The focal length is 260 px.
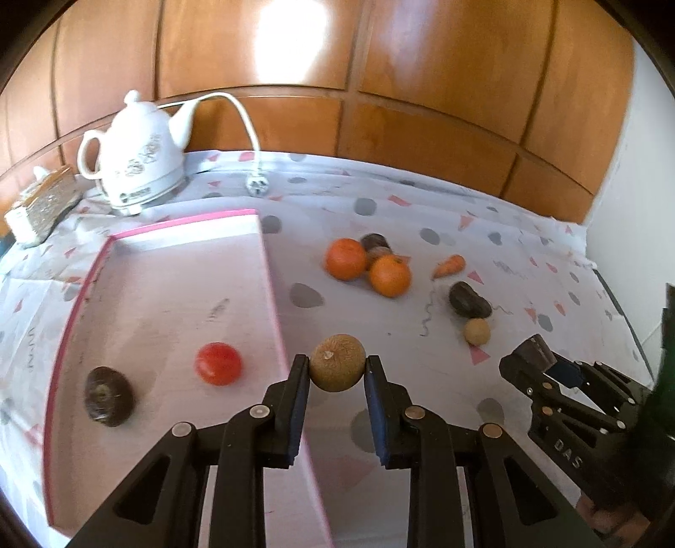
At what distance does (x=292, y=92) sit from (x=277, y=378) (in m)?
0.450

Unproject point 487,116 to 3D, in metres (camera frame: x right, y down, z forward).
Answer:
(0.302, -0.350, 0.354)

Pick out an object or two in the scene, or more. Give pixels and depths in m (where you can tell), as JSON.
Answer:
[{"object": "dark brown fruit", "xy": [109, 395]}, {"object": "round tan-brown fruit", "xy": [337, 362], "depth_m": 0.109}, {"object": "red tomato", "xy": [218, 363], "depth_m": 0.144}]

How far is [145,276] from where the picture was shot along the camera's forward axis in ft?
0.690

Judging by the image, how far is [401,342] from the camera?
0.679ft

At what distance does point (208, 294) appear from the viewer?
20.7 centimetres

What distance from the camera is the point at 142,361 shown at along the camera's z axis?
15.2cm

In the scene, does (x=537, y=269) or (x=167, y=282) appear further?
(x=537, y=269)

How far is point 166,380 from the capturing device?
5.79 inches

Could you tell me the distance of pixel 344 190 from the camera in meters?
0.385

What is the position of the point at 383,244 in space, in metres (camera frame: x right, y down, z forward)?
(0.048, -0.049, 0.252)

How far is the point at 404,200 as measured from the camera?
0.396 m

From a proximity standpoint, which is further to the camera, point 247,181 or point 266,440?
point 247,181

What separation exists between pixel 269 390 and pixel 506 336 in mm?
250

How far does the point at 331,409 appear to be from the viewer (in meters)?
0.158

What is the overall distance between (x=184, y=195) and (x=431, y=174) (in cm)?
45.9

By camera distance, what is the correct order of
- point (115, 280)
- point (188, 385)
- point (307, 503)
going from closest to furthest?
point (307, 503), point (188, 385), point (115, 280)

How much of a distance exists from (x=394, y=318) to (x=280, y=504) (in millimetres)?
173
